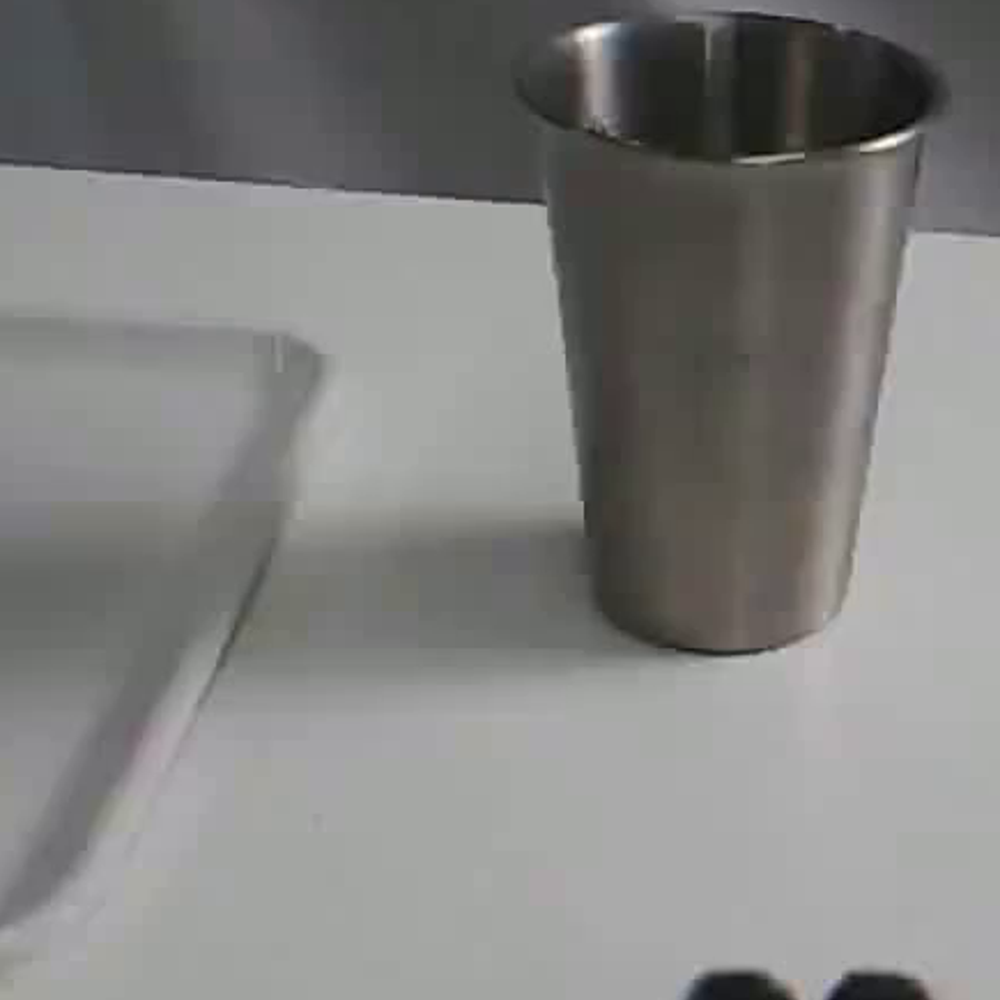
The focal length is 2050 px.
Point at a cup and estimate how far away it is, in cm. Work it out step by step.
Position in the image: (722, 348)
Edges: (717, 13), (814, 633)
Span in the image = √((814 − 717)² + (633 − 13)²) = 628 px
Physical span ≈ 13.8 cm
Depth = focal length × physical span ÷ span in the image = 2050 × 13.8 ÷ 628 = 45.0 cm
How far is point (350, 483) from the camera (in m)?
0.526
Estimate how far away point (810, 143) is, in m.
0.454
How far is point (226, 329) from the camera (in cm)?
58.4
